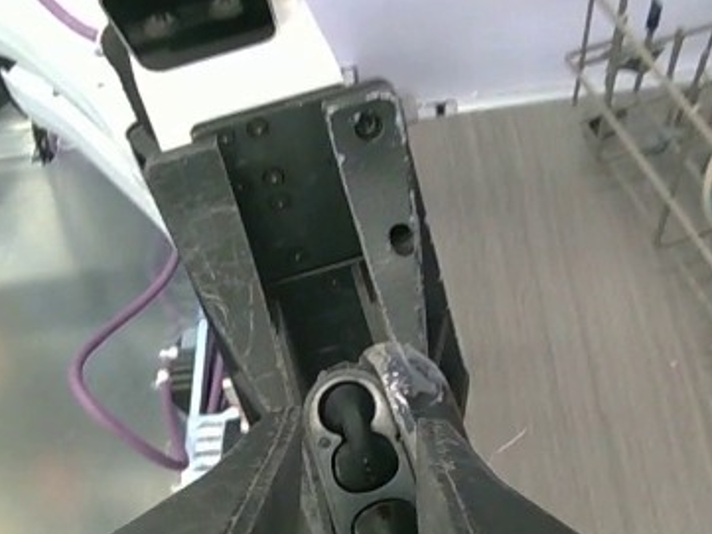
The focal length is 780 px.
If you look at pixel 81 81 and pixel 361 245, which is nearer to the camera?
pixel 361 245

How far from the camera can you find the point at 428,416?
0.573 feet

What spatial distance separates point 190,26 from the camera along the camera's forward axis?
216mm

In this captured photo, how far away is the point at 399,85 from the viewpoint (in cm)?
76.6

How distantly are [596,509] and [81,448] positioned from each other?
0.361 meters

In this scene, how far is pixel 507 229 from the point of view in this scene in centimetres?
61.0

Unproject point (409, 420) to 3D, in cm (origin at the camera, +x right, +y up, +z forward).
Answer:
(1.2, -3.6, 17.7)

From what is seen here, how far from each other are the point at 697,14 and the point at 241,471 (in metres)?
0.715

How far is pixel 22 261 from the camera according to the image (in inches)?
26.47

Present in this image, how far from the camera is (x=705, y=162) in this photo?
1.995 ft

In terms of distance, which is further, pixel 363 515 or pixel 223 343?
pixel 223 343

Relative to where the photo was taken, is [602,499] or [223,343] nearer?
[223,343]

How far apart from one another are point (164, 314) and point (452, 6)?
14.31 inches

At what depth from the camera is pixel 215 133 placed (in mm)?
224

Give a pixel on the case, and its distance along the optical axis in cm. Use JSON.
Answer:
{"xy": [371, 531], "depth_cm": 18.1}

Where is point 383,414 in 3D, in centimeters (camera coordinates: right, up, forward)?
(0.7, -3.7, 19.0)

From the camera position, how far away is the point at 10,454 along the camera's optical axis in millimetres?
559

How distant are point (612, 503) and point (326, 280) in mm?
329
